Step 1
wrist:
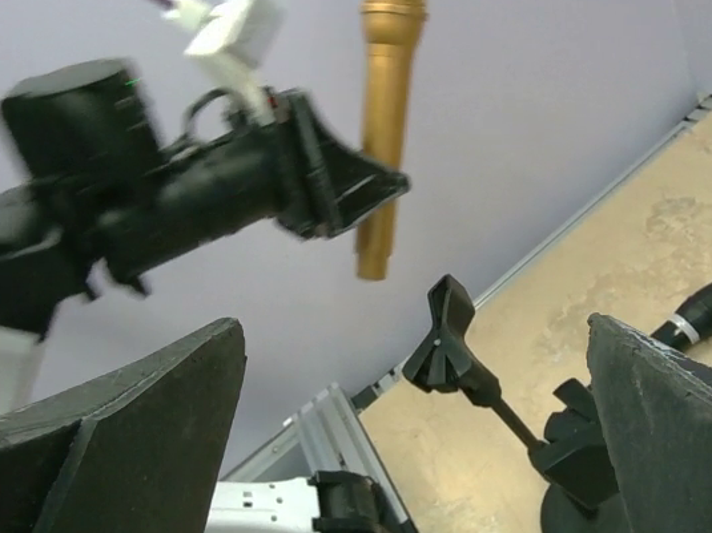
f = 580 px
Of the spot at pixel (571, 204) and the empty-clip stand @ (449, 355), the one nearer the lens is the empty-clip stand @ (449, 355).
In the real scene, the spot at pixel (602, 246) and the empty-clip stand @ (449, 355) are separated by 49.5cm, point to point.
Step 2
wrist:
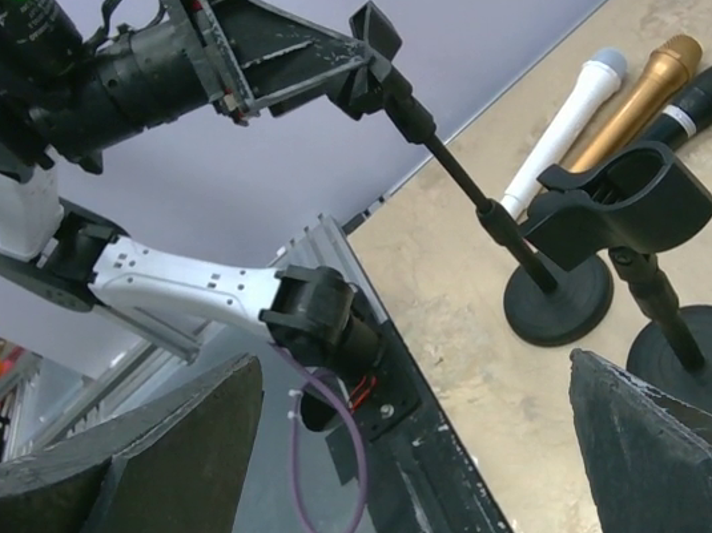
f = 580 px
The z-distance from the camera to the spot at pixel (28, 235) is 54.7cm.
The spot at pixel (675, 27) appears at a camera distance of 64.2cm.
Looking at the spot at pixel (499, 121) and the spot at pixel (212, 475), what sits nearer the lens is the spot at pixel (212, 475).
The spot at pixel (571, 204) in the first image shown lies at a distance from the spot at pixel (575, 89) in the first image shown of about 17.8cm.
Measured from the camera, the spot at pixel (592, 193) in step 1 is 88.3cm away.
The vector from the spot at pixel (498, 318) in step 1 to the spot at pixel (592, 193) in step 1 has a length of 27.5cm.
